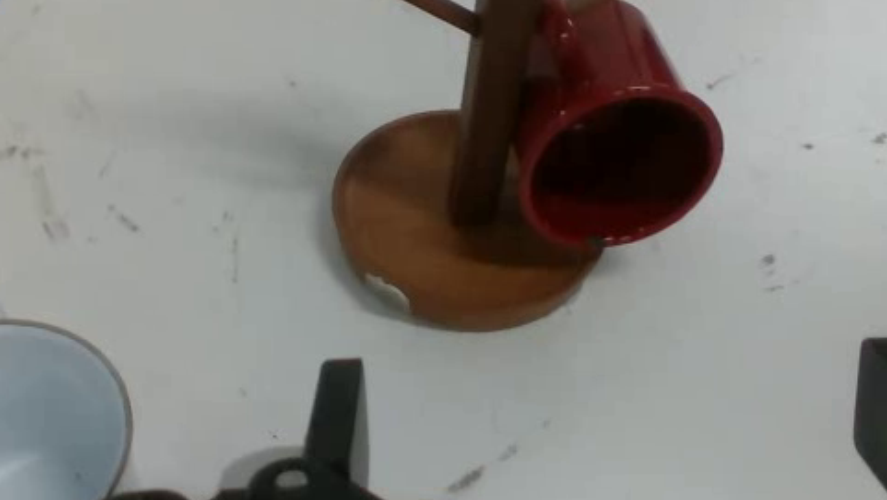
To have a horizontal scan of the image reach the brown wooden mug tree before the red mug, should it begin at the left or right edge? left
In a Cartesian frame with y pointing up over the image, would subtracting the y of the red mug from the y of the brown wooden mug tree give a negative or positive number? negative
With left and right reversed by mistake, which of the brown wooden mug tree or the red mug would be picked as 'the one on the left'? the red mug
